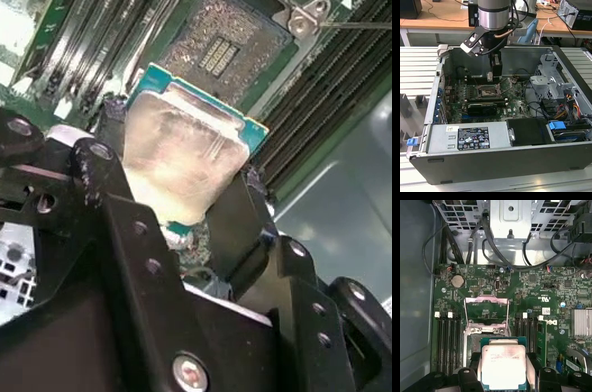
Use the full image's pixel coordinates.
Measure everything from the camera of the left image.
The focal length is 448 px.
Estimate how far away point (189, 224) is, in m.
0.160
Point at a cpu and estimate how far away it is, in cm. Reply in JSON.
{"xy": [184, 155], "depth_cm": 14.5}
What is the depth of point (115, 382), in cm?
6.3
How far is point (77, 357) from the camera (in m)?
0.064
